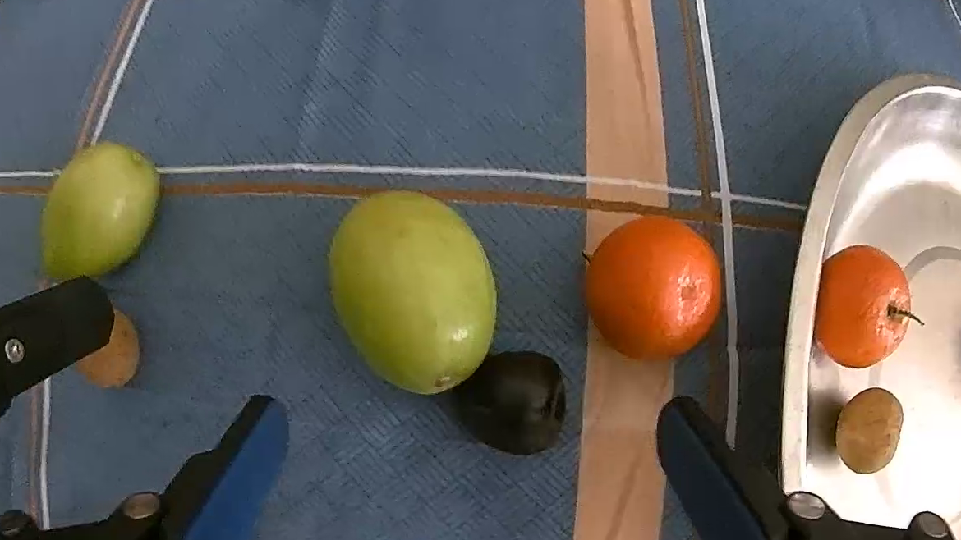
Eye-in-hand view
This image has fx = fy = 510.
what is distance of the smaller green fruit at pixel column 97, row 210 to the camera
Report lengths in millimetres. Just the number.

124

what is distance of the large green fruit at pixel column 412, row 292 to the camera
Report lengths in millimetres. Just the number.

109

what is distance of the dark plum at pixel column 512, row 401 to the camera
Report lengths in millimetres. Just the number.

115

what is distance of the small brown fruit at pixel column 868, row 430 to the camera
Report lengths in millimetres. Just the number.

108

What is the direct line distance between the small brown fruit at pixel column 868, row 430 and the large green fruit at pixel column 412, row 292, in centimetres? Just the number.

13.6

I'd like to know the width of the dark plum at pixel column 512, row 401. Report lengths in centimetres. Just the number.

2.9

